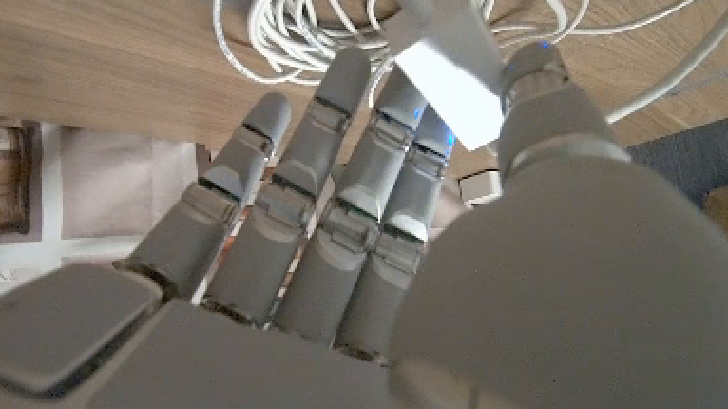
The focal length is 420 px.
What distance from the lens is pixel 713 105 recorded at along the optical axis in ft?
2.137

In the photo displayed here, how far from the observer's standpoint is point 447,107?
0.131 metres

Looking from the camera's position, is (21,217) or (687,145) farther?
(687,145)

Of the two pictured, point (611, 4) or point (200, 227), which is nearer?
point (200, 227)

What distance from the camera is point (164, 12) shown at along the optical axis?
295 mm

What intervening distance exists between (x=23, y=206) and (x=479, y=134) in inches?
17.48

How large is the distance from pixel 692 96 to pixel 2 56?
76.4 cm

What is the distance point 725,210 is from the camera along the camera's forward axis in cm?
159.0

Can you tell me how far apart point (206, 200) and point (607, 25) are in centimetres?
41.1

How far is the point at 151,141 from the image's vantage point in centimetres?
48.6

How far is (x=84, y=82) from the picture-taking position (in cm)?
36.0

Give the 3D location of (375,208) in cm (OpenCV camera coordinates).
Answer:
(0.3, 0.1, 12.2)

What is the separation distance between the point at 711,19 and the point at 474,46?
0.433 metres

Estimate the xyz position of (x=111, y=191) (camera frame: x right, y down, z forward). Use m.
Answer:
(-0.282, -0.013, 0.446)

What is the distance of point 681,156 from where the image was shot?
166.6 centimetres

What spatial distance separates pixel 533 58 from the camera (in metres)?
0.115

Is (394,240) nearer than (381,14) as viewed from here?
Yes

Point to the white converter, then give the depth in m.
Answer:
(447, 77), 0.123 m
